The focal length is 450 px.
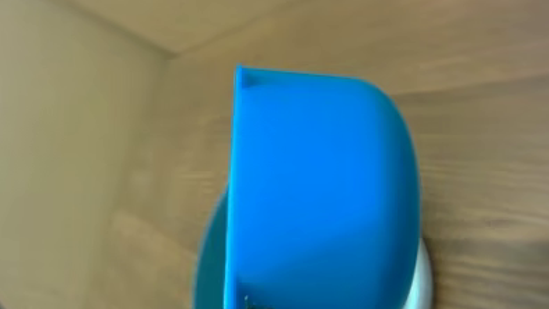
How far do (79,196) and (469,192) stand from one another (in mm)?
885

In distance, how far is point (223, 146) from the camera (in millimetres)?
650

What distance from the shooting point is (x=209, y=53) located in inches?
33.13

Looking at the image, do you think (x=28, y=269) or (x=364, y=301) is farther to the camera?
(x=28, y=269)

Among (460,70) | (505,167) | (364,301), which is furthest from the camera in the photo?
(460,70)

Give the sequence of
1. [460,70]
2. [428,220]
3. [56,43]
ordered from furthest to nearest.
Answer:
[56,43] > [460,70] > [428,220]

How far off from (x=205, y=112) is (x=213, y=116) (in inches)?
1.54

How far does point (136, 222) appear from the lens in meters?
0.837

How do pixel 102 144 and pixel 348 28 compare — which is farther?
pixel 102 144

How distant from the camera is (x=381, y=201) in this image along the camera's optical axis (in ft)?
0.342

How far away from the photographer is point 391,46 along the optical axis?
43.3cm

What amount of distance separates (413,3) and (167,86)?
0.660 metres

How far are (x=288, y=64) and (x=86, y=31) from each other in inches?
22.32

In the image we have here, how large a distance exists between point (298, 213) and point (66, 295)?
1065 millimetres

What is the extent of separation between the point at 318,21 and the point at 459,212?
0.320 metres

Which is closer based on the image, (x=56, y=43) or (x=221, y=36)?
(x=221, y=36)

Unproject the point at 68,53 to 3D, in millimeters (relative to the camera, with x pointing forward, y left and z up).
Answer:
(926, 434, 213)

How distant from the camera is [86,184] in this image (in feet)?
3.256

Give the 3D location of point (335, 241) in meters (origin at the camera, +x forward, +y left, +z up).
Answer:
(0.100, -0.013, -0.019)

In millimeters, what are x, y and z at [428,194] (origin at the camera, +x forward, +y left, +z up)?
(340, -112, -29)

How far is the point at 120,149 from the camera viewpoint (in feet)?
3.345

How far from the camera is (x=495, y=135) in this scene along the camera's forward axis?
31.5 cm

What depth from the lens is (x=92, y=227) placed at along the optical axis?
100.9 centimetres
